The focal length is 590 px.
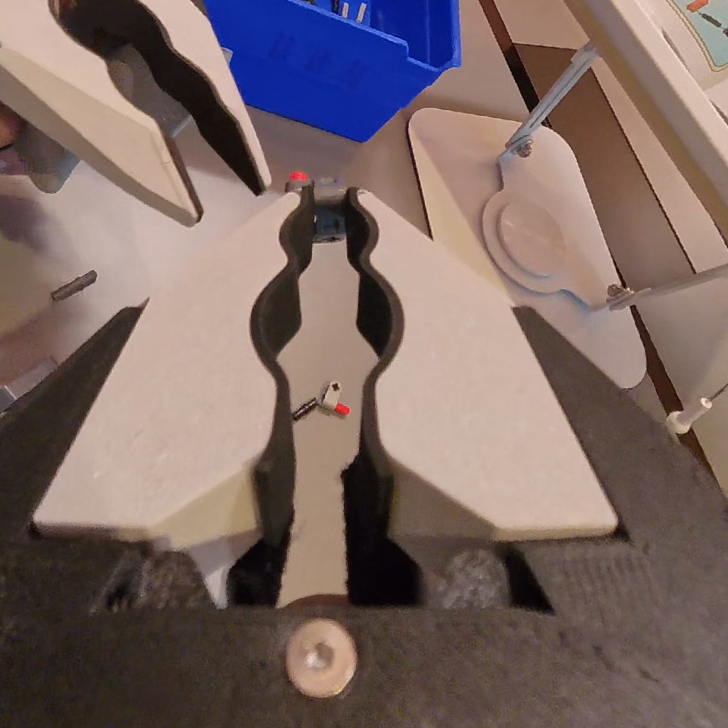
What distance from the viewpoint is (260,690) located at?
53 millimetres

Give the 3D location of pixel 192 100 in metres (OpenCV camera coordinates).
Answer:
(-0.054, -0.084, 0.170)

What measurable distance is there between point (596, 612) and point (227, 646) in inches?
1.37

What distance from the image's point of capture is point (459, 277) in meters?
0.102

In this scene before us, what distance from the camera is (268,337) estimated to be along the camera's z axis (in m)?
0.096

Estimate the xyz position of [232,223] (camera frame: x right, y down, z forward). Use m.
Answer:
(-0.080, -0.088, 0.342)

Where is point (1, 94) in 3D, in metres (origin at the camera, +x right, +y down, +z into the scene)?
(-0.097, -0.072, 0.141)

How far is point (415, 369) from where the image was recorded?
0.279 ft

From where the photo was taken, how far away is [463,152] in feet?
1.447

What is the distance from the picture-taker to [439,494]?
7.2cm

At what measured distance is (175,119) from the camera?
0.599 feet

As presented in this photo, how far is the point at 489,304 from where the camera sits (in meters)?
0.097

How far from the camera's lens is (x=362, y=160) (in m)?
0.400
